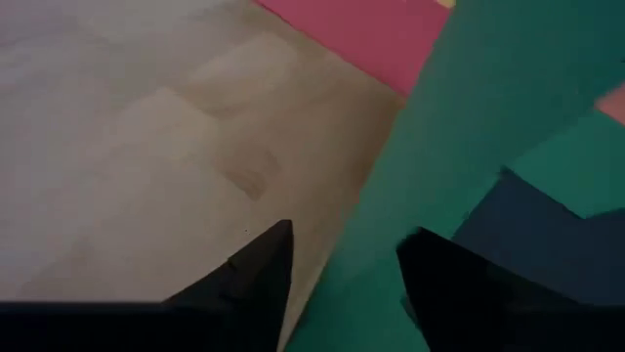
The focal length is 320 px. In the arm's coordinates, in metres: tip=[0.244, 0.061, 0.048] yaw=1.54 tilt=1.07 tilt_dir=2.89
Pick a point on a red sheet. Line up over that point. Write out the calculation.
Red sheet: pixel (381, 32)
Where the gripper would land: (295, 287)
Gap right in the image ≈ 0.073 m
Gap up in the image ≈ 0.257 m
Image right, in the arm's axes = (cos(yaw), sin(yaw)) = (cos(1.54), sin(1.54)) = (0.031, 1.000)
Image up, in the arm's axes = (-sin(yaw), cos(yaw)) = (-1.000, 0.031)
Move = gap right * image right + gap up * image up = 0.073 * (0.031, 1.000) + 0.257 * (-1.000, 0.031) = (-0.255, 0.081) m
Goal = tip + move = (0.244, 0.061) + (-0.255, 0.081) = (-0.011, 0.142) m
Length of the move = sqrt((-0.255)^2 + 0.081^2) = 0.268 m
Lined up to begin with (within 0.02 m)? 0.268 >= 0.02, so no
